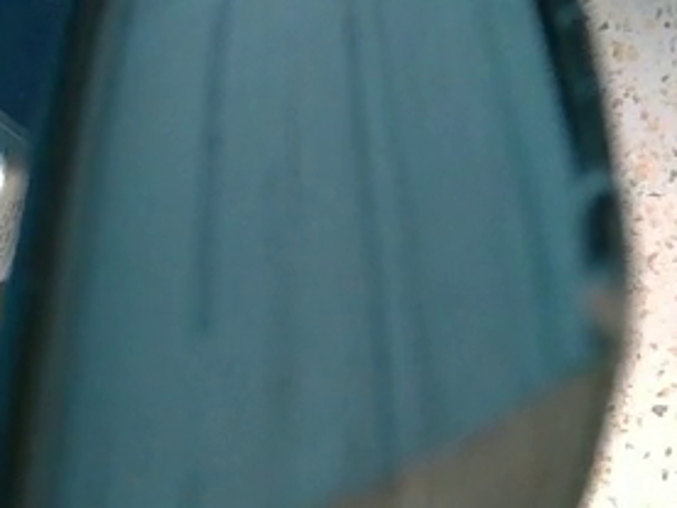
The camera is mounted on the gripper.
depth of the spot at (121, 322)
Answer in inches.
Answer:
Roughly 2.1in from the viewpoint.
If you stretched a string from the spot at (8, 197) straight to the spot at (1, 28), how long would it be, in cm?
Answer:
About 16.3cm, straight-line.
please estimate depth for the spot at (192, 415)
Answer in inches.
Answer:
It's roughly 2.0in from the lens.
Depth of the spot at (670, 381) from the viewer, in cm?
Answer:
Around 27.1cm.
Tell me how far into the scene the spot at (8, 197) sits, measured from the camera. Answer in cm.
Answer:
I'd estimate 24.5cm.
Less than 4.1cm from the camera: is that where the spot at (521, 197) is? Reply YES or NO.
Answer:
NO
